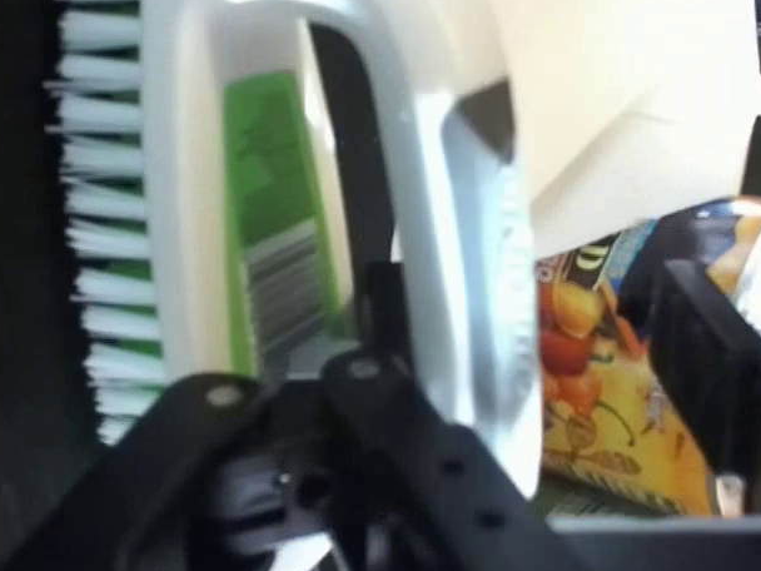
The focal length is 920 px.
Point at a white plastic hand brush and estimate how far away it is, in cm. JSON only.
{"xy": [199, 170], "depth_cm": 13.3}
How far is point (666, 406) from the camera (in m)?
0.21
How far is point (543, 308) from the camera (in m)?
0.23
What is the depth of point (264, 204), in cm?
14.7
